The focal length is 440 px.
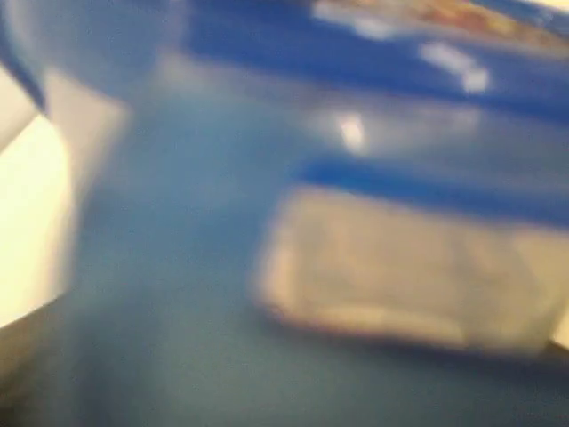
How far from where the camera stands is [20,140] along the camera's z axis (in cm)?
53.2

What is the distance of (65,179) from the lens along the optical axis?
0.42 metres

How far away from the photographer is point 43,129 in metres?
0.54

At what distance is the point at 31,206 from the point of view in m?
0.39

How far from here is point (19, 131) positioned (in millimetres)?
560

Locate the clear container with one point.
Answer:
[356, 267]
